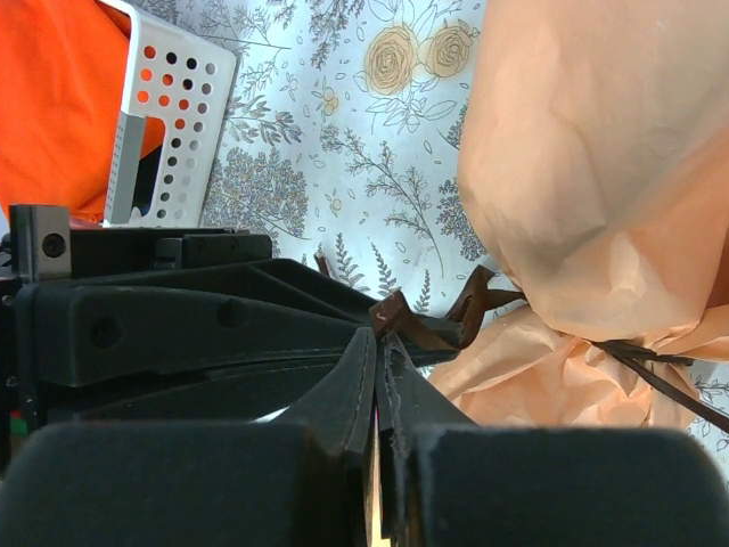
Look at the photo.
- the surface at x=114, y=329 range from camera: 11.8 cm
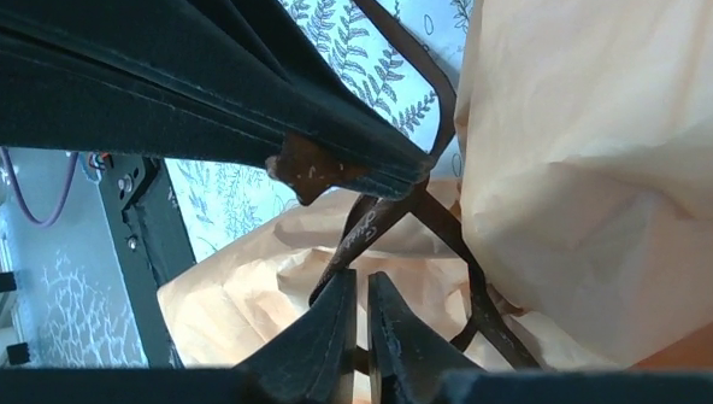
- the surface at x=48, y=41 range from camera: 8.4 cm
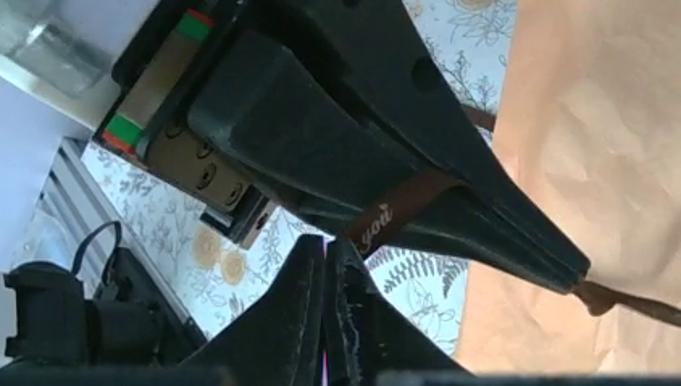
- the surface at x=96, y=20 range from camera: 10.9 cm
